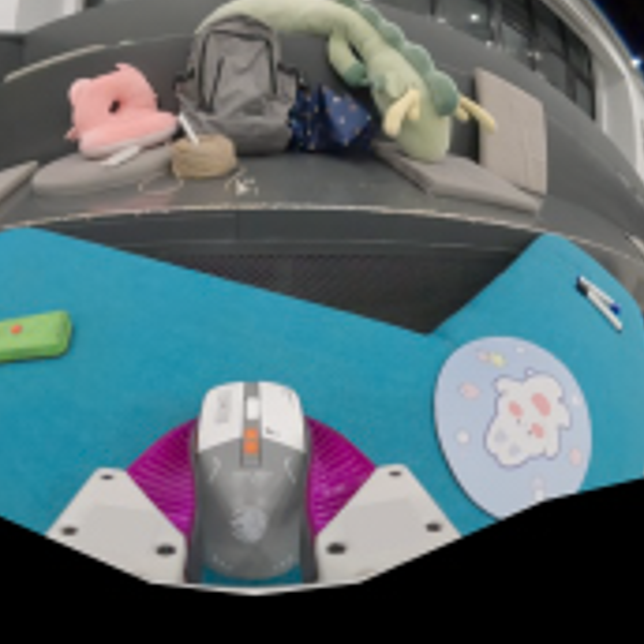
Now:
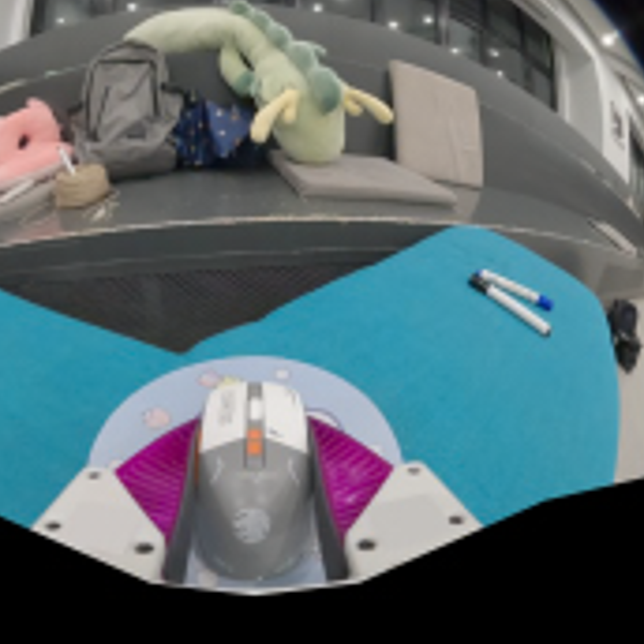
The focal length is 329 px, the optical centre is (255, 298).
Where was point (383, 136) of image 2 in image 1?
[471, 140]
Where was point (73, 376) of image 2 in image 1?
[361, 360]
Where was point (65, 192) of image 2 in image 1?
[191, 162]
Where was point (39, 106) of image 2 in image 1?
[131, 72]
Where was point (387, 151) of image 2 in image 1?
[473, 154]
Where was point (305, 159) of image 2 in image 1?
[418, 155]
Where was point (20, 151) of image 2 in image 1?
[112, 116]
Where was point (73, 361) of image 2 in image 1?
[349, 344]
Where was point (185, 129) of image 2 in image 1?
[300, 111]
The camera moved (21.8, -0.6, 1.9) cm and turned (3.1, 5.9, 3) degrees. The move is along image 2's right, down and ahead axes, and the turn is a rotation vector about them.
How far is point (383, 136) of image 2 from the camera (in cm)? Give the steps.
In image 1: (471, 140)
Lens distortion: too large to triangulate
Depth by eye ≈ 107.1 cm
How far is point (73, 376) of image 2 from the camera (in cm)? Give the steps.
In image 1: (361, 360)
Lens distortion: too large to triangulate
Depth by eye ≈ 24.2 cm
